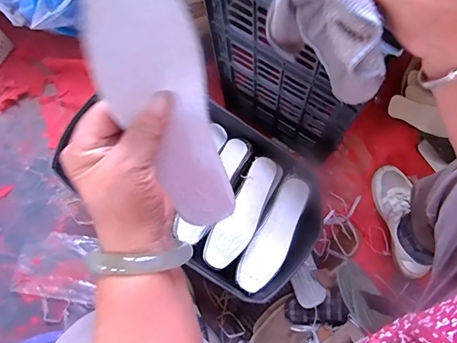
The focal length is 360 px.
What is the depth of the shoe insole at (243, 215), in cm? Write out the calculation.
Edges: (275, 162), (211, 267)
True size ≈ 23.6 cm
Size in pixels = √((275 − 211)² + (267 − 162)²) = 123 px
Distance = focal length × true size / size in pixels = 360 × 23.6 / 123 = 69.1 cm
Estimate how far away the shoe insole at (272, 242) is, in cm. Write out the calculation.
Edges: (305, 181), (244, 291)
True size ≈ 23.4 cm
Size in pixels = √((305 − 244)² + (291 − 181)²) = 126 px
Distance = focal length × true size / size in pixels = 360 × 23.4 / 126 = 66.9 cm
